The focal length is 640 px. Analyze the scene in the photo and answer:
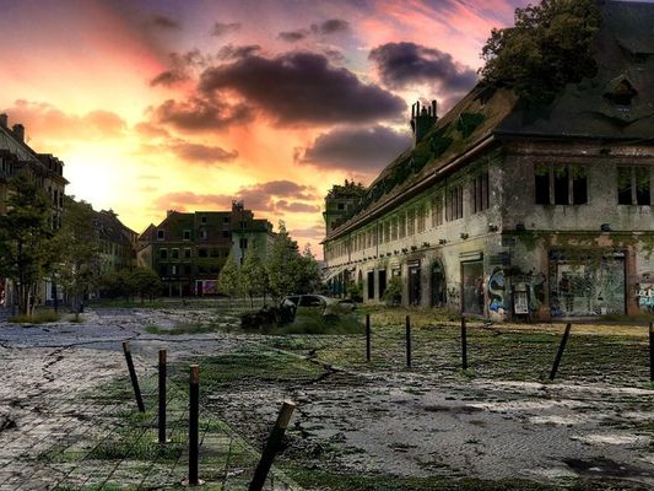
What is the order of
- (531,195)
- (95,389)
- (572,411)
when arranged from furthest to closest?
(531,195) → (95,389) → (572,411)

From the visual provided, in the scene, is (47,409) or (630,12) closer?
(47,409)

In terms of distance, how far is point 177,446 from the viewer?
6.20 metres

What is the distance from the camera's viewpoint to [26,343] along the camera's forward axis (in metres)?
18.5

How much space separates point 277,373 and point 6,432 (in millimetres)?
5443

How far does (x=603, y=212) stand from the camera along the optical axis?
86.5ft

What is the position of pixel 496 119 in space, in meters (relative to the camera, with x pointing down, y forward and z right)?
(-5.38, 27.25, 7.24)

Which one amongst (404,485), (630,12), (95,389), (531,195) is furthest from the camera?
(630,12)

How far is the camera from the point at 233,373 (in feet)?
38.2

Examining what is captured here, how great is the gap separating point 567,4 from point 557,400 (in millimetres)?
24235

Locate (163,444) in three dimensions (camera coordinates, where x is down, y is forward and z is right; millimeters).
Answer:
(1953, 6217, -1599)

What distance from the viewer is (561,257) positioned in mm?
25928

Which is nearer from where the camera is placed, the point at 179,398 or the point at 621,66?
the point at 179,398

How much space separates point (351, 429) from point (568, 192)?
862 inches

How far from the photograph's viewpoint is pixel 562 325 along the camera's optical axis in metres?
23.9

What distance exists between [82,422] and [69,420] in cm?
27

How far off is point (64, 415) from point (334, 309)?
20208 millimetres

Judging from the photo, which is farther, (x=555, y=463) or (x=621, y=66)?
(x=621, y=66)

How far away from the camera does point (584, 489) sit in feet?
16.2

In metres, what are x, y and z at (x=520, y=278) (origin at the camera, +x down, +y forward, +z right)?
(1.30, 25.52, 7.76)

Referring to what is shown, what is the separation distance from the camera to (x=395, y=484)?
16.6 feet

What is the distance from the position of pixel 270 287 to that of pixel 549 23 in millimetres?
22389

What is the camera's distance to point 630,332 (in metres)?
21.0
